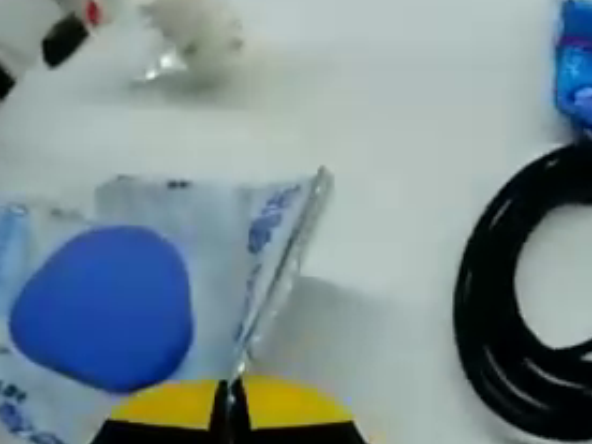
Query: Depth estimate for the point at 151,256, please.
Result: 0.169 m
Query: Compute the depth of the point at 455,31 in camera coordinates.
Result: 0.242 m
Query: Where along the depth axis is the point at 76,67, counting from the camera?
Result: 0.440 m
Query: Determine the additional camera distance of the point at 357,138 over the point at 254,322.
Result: 0.107 m
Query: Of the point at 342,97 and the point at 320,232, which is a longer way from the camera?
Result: the point at 342,97
